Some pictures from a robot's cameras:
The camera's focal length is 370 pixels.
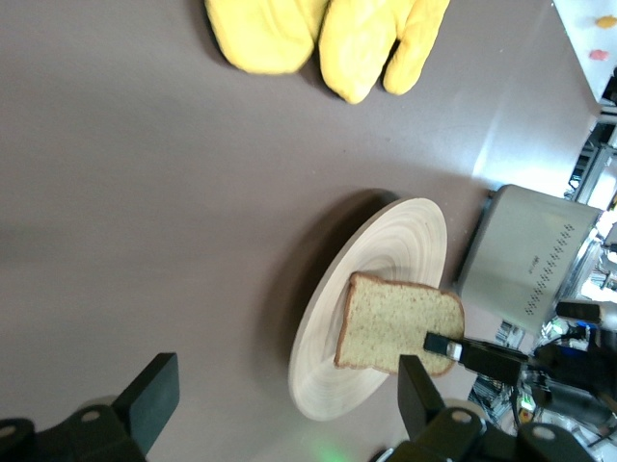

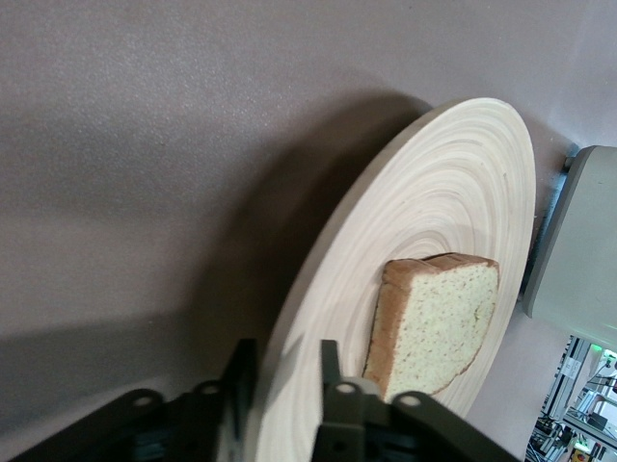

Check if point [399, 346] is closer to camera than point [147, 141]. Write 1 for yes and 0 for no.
0

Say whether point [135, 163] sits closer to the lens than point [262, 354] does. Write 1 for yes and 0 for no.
1

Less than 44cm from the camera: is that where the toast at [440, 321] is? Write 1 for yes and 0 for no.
1

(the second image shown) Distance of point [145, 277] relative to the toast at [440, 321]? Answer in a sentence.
I get 19.2cm.

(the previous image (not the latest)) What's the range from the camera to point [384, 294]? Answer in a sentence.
Point [384, 294] sits about 44.1cm away.

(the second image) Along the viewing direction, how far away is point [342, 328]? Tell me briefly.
Maybe 20.7cm.

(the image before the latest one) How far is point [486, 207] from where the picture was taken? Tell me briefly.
Looks like 72.4cm.

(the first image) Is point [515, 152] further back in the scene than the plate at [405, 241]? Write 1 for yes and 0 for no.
1

